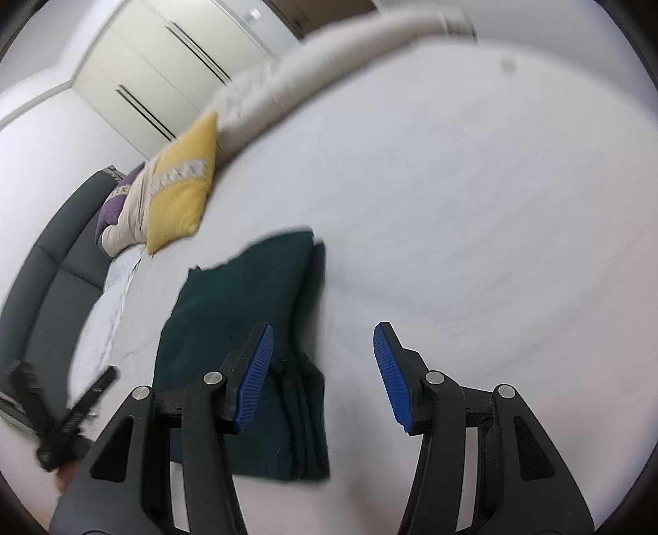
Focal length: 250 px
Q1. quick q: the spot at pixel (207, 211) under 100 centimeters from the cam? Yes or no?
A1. Yes

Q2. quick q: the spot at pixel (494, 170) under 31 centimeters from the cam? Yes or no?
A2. Yes

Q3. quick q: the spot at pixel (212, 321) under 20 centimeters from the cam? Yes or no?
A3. No

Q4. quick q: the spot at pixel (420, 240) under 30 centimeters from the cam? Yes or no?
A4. Yes

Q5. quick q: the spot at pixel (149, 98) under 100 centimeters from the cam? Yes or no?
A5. No

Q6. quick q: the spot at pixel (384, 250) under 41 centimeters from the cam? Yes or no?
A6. Yes

